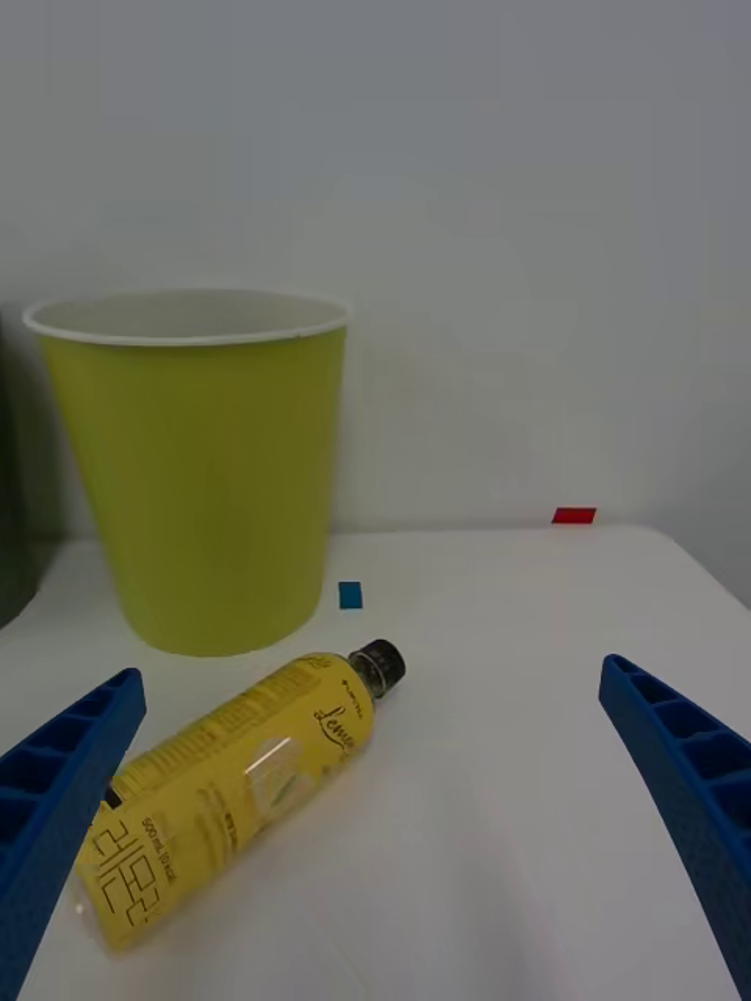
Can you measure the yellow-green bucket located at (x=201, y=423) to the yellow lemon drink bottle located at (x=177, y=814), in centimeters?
19.4
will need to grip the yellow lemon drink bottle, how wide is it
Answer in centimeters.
6.1
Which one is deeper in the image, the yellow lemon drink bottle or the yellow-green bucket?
yellow-green bucket
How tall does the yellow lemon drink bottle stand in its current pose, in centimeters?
6.5
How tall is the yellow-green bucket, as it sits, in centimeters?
23.0
